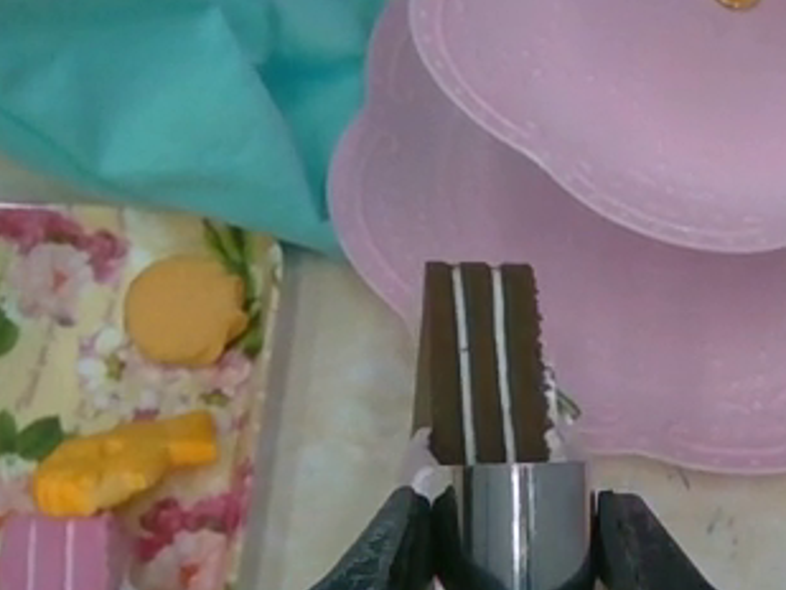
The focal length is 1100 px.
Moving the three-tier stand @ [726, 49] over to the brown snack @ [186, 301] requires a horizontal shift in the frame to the left.
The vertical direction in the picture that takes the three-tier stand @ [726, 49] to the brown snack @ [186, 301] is down.
